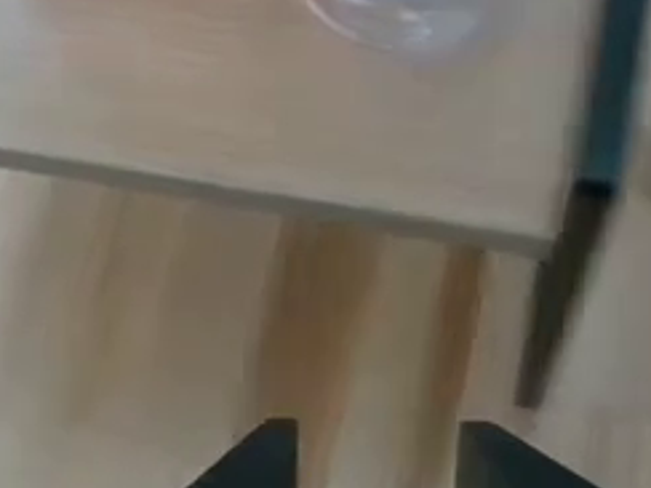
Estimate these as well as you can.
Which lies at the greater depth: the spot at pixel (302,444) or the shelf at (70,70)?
My answer is the spot at pixel (302,444).
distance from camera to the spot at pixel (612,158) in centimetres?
It's roughly 17.9 cm from the lens.
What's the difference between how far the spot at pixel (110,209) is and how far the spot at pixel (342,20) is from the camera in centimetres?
Something like 15.4 cm.
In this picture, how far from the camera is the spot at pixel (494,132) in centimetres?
Its depth is about 22.4 cm.
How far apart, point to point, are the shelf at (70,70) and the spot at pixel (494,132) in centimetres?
I get 11.9 cm.
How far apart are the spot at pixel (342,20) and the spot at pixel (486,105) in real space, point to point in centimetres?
Just about 4.7 cm.
